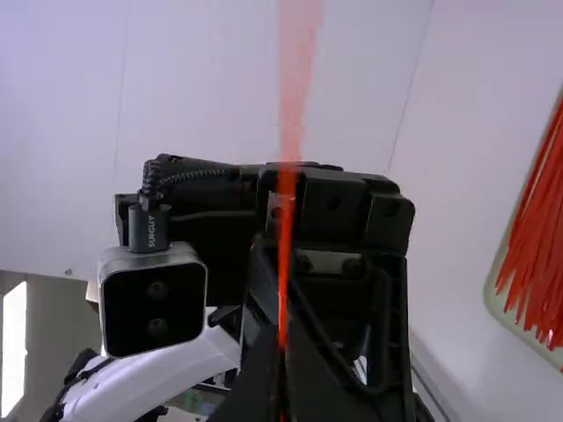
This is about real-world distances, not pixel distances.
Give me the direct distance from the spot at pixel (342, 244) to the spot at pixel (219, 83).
Somewhere around 0.644 meters.
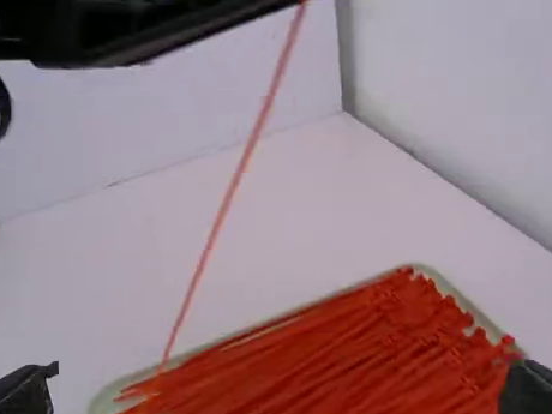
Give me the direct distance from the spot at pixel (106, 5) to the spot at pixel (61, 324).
Somewhere around 0.493 meters.
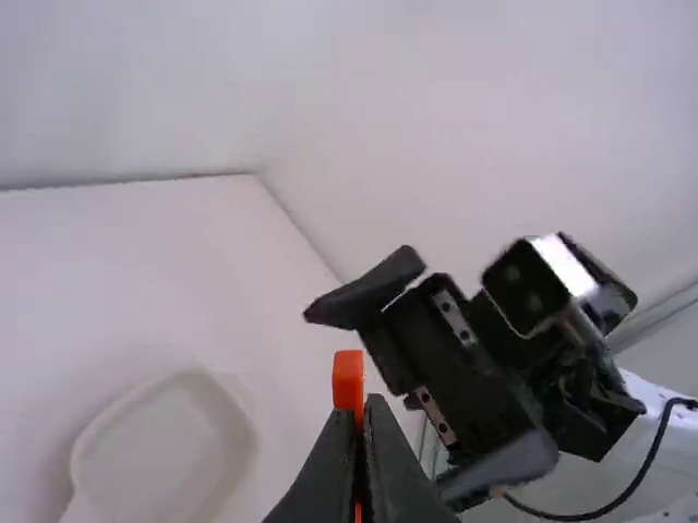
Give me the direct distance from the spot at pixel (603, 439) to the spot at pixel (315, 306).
Somewhere around 0.260 meters.
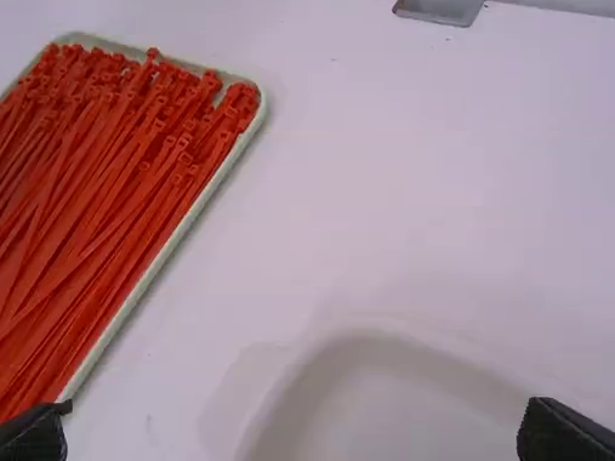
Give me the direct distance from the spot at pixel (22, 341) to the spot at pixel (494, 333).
Somewhere around 0.294 meters.
